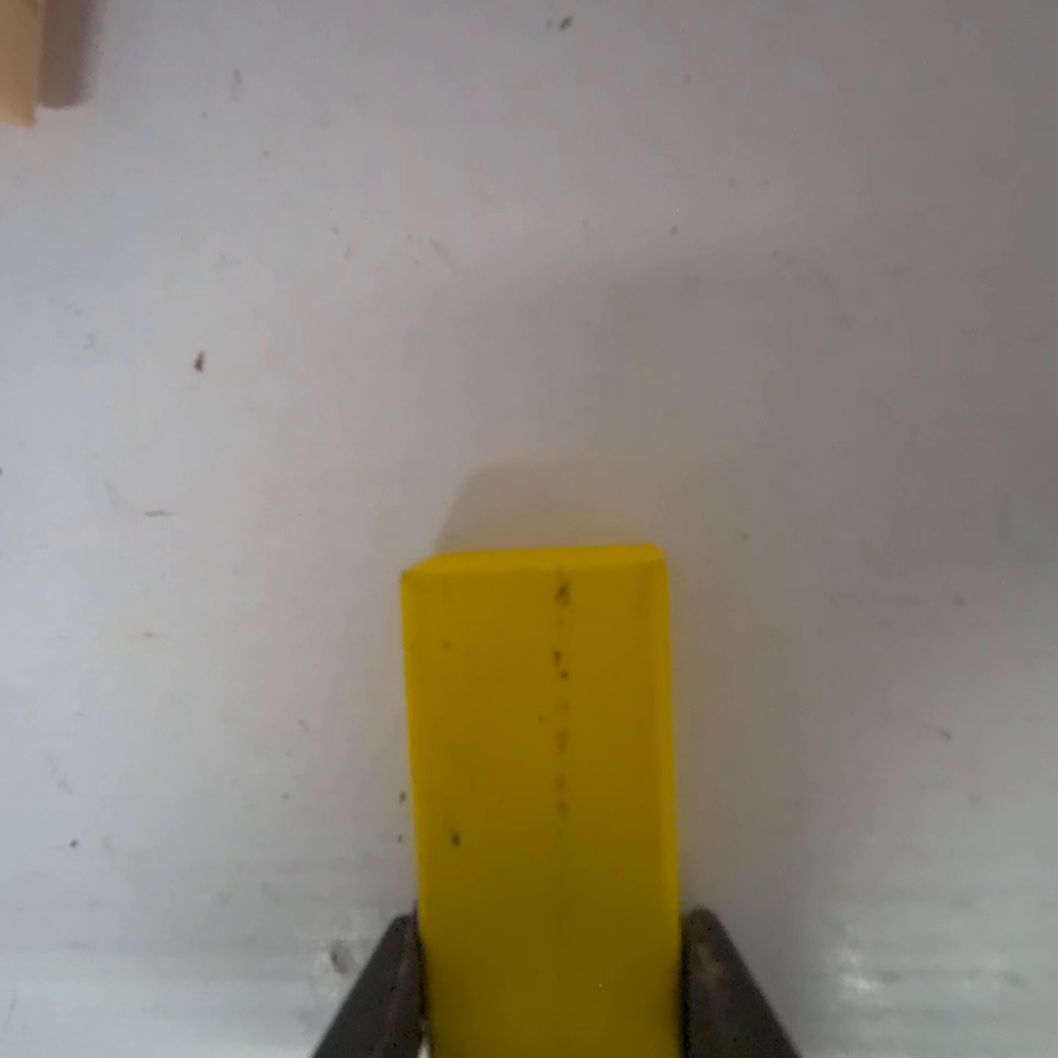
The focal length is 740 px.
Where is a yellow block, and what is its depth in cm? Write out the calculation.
Position in the image: (536, 632)
Endpoints: (419, 881), (675, 871)
Size in pixels = √((675 - 419)² + (881 - 871)²) = 256 px
Physical size ≈ 2.8 cm
Distance = focal length × physical size / size in pixels = 740 × 2.8 / 256 = 8.1 cm
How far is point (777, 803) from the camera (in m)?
0.091
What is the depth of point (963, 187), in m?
0.081
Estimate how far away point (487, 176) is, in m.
0.085
